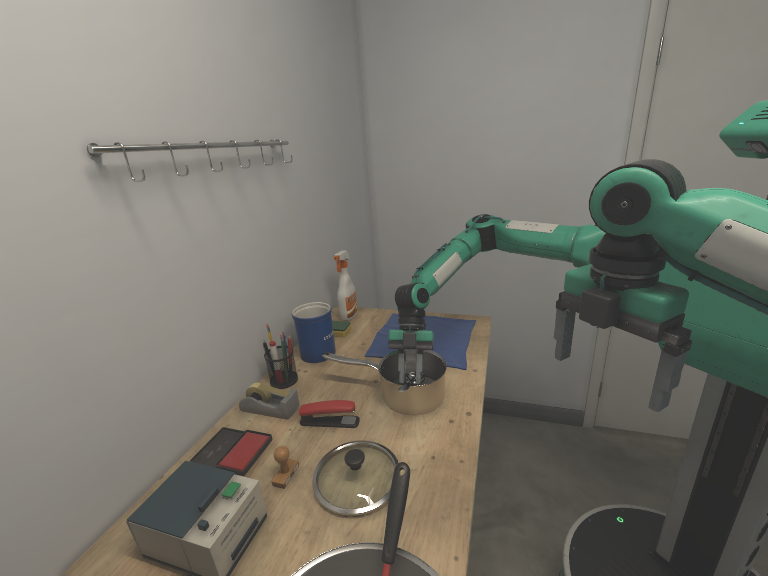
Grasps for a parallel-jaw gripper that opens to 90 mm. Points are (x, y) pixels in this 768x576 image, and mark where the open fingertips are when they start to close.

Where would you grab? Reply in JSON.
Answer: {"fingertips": [[271, 468], [294, 454]]}

